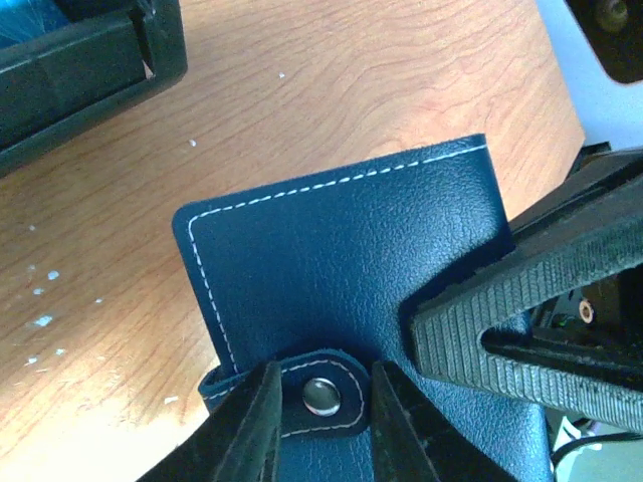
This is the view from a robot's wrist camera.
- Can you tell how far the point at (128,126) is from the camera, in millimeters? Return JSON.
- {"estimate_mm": 153}
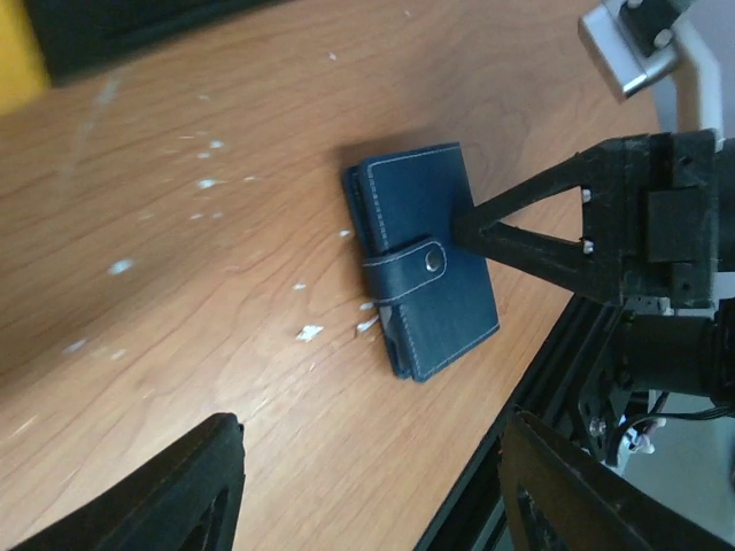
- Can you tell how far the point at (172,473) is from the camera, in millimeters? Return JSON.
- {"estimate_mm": 67}
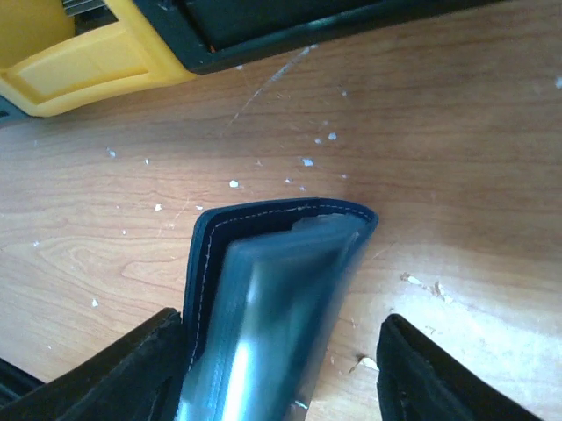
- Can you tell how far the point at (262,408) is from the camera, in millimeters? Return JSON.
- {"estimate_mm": 89}
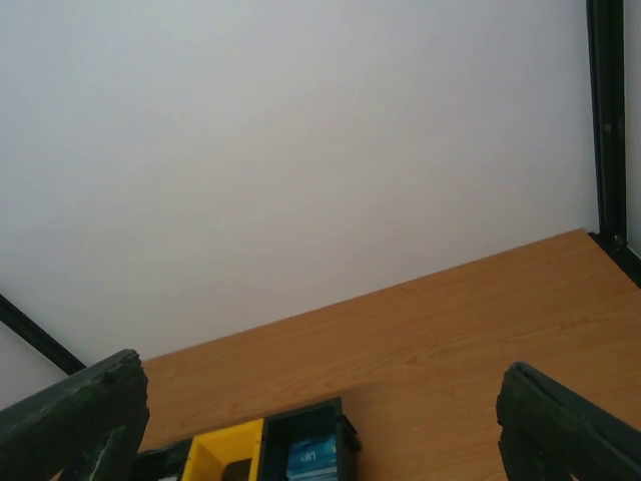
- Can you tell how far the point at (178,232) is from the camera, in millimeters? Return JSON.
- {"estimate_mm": 746}
